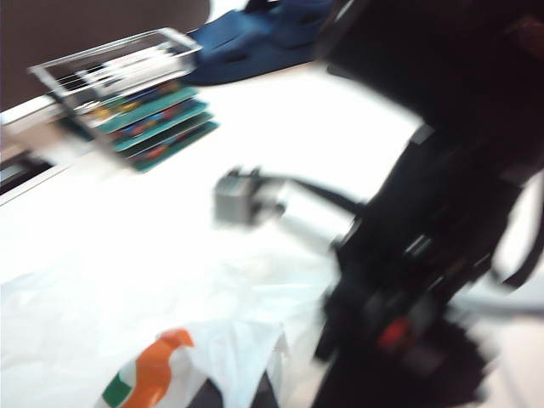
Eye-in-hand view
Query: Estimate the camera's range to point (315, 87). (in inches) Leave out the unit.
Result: 22.5
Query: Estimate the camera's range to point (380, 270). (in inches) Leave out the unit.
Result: 6.8
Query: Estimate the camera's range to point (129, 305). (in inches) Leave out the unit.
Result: 12.3
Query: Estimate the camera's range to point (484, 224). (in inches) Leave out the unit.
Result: 6.4
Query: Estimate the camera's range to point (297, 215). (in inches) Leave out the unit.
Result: 15.0
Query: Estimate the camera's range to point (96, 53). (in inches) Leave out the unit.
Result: 19.0
